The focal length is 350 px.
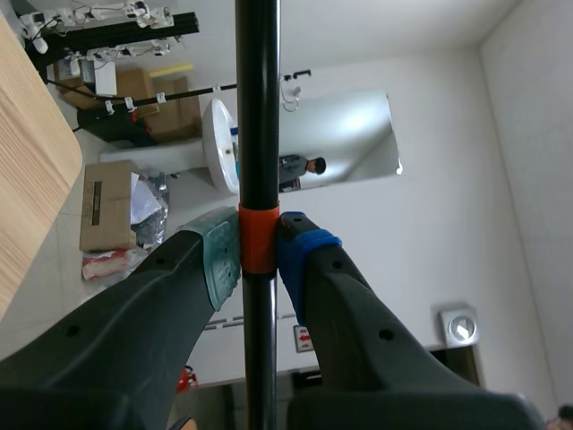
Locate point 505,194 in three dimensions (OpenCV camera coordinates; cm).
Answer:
(143.9, -12.3, 234.3)

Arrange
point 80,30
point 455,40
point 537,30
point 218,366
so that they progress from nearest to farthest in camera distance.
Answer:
point 80,30
point 537,30
point 455,40
point 218,366

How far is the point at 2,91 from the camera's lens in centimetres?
36.9

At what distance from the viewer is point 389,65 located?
94.96 inches

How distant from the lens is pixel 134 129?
2113mm

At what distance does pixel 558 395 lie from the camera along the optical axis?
86.74 inches

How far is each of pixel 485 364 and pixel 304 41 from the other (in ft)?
7.768

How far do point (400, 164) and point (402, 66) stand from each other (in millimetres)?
683

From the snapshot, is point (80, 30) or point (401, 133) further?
point (401, 133)

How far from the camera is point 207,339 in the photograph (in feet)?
8.280

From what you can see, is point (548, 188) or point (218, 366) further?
point (218, 366)

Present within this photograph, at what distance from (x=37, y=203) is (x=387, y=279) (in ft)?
7.254

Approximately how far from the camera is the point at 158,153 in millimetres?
2192

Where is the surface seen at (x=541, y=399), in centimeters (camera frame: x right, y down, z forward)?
(164.4, 123.4, 228.1)

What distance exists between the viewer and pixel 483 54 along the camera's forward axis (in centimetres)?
234.8

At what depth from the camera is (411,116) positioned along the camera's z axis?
2392mm

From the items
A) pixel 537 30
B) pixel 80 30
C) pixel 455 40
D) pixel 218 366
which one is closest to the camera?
pixel 80 30

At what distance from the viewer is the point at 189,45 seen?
6.400 ft

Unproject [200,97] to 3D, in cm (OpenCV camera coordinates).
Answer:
(-60.3, -75.9, 228.8)

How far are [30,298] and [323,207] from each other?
166.1 centimetres

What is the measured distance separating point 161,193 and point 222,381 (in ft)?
4.691

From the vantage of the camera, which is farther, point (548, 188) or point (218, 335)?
point (218, 335)

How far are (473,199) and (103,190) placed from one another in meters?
2.272
